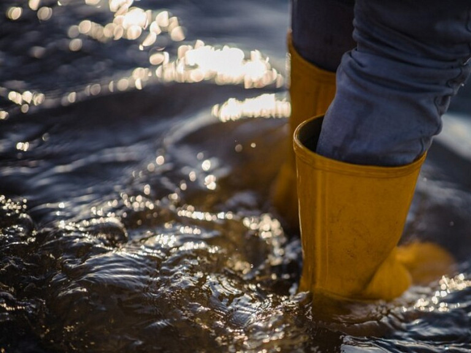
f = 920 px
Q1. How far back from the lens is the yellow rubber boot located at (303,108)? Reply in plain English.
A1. Estimated at 1.096 metres.

